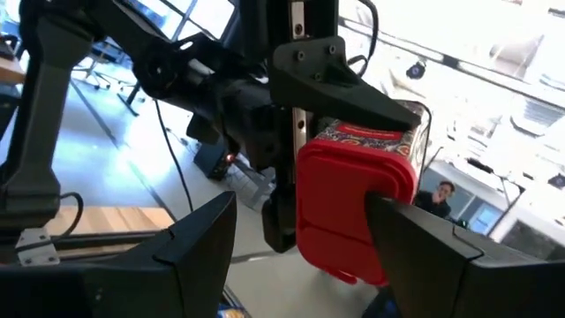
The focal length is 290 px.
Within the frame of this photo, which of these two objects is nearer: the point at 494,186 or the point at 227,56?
the point at 227,56

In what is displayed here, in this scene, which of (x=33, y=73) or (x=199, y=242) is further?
(x=33, y=73)

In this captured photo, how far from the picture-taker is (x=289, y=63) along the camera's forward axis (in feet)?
0.512

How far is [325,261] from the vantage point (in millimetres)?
128

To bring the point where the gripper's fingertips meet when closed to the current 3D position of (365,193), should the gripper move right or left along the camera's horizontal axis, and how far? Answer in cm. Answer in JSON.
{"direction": "right", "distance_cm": 2.0}

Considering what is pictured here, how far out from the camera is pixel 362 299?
9.475ft

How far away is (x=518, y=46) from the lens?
293.1 centimetres

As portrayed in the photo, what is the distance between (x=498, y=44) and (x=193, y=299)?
399.6 cm

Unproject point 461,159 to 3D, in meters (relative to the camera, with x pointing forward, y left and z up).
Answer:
(3.663, -2.297, -0.013)

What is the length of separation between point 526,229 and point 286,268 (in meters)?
2.818

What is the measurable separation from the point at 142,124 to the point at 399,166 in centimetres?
416.3

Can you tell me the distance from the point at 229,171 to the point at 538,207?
12.041 ft

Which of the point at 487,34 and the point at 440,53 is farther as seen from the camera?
the point at 440,53

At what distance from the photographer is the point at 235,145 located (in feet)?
0.691

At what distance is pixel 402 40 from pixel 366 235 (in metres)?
4.108

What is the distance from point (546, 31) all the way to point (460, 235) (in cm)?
381.3

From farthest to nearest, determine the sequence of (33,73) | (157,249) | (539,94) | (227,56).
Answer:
(539,94)
(33,73)
(227,56)
(157,249)

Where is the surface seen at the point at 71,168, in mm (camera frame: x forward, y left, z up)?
(2189, 1608, -76)

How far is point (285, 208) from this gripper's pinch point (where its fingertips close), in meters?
0.091

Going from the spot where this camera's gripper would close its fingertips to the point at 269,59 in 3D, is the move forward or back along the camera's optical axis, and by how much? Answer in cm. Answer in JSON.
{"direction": "forward", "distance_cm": 4.3}

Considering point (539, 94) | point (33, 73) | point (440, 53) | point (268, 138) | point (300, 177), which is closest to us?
point (300, 177)

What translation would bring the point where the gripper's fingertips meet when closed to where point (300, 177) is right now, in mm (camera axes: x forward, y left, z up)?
(9, 3, 11)

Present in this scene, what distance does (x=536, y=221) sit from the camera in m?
3.274

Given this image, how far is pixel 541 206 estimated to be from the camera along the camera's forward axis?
328.1 cm

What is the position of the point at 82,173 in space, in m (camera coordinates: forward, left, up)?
(2.211, 1.541, -0.117)

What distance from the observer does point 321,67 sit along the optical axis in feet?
0.552

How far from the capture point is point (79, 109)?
3215 millimetres
